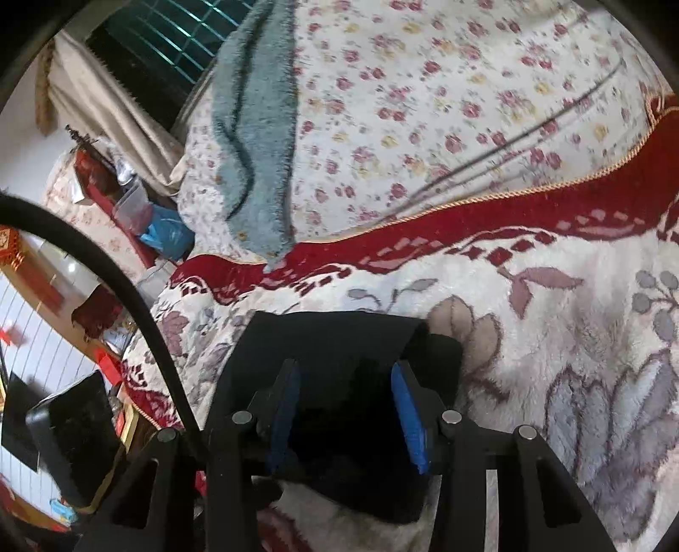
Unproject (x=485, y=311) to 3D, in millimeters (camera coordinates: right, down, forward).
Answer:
(119, 8, 194)

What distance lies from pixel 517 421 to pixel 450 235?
238mm

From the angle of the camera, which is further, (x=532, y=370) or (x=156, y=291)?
(x=156, y=291)

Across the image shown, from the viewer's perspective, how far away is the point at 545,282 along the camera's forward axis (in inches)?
6.71

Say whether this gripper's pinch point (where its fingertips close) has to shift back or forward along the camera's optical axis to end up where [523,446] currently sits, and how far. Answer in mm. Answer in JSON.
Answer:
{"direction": "back", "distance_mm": 72}

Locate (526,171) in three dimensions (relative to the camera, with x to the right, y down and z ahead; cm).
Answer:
(25.0, -17.7, 25.7)

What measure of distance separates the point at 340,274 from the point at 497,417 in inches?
11.41

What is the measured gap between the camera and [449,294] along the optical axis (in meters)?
0.224

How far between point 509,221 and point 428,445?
29.0 cm

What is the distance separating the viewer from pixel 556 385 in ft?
0.391

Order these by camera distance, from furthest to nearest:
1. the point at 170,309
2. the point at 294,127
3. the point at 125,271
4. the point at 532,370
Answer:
the point at 125,271, the point at 170,309, the point at 294,127, the point at 532,370

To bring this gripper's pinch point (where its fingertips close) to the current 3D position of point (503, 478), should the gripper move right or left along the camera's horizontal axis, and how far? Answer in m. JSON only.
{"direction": "right", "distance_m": 0.050}

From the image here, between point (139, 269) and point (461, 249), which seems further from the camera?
point (139, 269)

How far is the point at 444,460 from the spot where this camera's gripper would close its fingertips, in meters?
0.073

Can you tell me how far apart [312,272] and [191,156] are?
24.74 inches

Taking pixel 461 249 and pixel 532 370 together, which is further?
pixel 461 249

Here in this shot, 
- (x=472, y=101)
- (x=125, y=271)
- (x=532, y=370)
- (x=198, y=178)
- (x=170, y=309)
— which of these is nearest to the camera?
(x=532, y=370)

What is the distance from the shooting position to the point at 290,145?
45.8cm

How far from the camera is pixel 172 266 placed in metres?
1.371

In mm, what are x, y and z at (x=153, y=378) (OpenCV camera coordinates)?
(-498, 205, 540)

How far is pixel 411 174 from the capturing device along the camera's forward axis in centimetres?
35.4

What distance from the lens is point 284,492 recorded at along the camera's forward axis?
0.188 m

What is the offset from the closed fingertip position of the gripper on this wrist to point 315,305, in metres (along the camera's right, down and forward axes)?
(-0.038, -0.031, 0.227)

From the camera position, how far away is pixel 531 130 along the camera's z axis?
218 mm

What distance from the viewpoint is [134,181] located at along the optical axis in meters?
0.851

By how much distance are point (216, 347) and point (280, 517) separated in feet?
1.060

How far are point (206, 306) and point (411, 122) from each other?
2.139 feet
